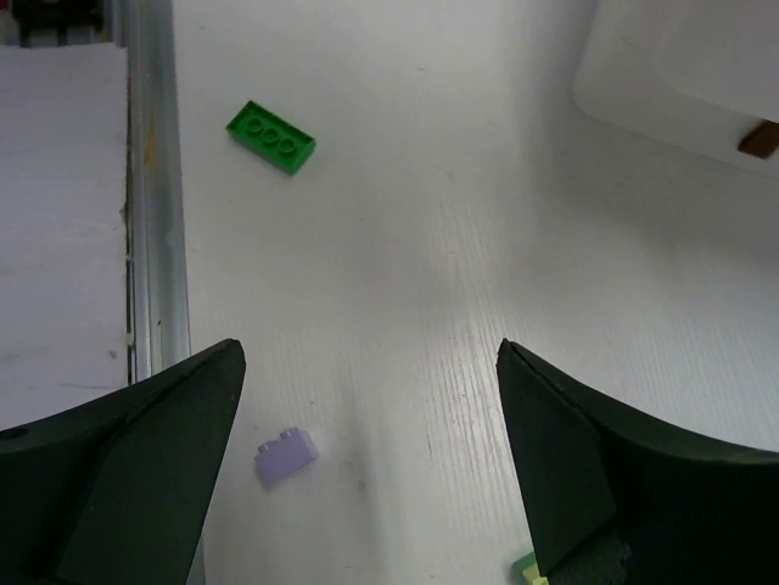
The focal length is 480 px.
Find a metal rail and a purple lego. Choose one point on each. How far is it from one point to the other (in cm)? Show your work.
Metal rail: pixel (160, 219), depth ≈ 36.9 cm
Purple lego: pixel (286, 457), depth ≈ 29.1 cm
Difference in the image plane ≈ 19.6 cm
Depth difference = 36.9 − 29.1 = 7.8 cm
Distance = √(difference in the image plane² + depth difference²) = √(19.6² + 7.8²) = 21.1 cm
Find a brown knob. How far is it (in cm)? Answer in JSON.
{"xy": [761, 139], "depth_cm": 34.3}
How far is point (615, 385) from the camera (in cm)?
33.6
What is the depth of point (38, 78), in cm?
38.5
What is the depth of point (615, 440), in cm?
7.6
